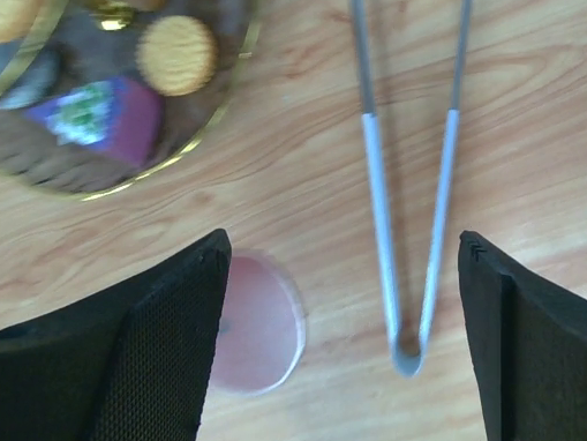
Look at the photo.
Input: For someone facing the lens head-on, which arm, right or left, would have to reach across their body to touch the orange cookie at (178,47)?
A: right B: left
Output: B
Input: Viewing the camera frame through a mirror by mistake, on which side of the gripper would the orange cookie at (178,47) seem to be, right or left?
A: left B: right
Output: B
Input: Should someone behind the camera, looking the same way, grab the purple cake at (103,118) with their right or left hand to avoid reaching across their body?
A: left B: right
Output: A
